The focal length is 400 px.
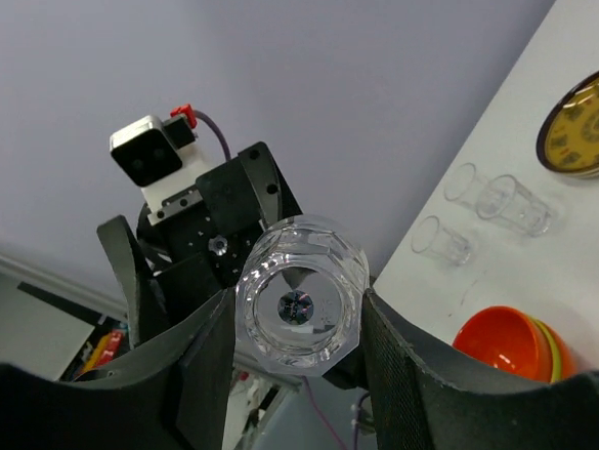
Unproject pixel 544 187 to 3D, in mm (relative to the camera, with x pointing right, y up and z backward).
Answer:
(326, 50, -531)

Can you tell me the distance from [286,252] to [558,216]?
1.545ft

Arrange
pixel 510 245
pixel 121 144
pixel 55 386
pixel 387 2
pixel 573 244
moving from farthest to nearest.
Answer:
pixel 387 2 > pixel 510 245 > pixel 573 244 > pixel 121 144 > pixel 55 386

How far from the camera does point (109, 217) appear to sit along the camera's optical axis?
795mm

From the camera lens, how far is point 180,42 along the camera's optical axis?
71.0cm

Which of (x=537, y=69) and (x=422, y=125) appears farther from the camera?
(x=422, y=125)

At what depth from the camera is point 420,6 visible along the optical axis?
732 mm

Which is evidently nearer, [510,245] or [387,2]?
[510,245]

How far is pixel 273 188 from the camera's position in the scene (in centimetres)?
27.5

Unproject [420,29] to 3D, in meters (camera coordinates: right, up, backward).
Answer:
(0.223, 0.361, -0.744)

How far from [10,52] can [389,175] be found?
0.716 metres

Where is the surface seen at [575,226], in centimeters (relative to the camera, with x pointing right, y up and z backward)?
(31.9, -0.1, -45.8)

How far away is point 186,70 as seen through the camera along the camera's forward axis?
72.6 centimetres

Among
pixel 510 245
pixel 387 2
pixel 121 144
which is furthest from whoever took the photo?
pixel 387 2

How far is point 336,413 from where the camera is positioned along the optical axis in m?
0.742

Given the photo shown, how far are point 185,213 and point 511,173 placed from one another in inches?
20.07

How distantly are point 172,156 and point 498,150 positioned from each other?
1.837 feet

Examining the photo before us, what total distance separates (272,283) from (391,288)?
0.674m

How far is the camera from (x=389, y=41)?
746mm

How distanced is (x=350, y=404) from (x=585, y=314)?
17.28 inches

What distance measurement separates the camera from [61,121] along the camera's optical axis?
2.391ft

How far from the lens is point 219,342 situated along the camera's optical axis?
8.7 cm
